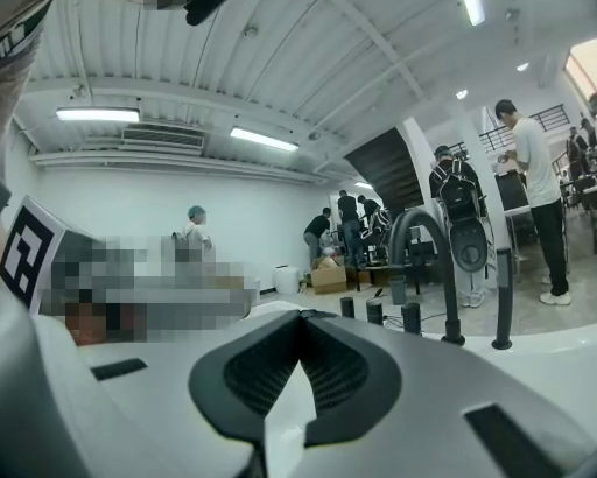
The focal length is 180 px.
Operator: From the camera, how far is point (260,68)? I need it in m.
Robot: 1.48 metres
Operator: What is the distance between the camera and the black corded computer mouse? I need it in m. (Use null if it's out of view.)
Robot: null
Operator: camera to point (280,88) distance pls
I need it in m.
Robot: 1.82 metres
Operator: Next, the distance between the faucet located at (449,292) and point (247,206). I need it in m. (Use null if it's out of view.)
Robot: 3.57 metres
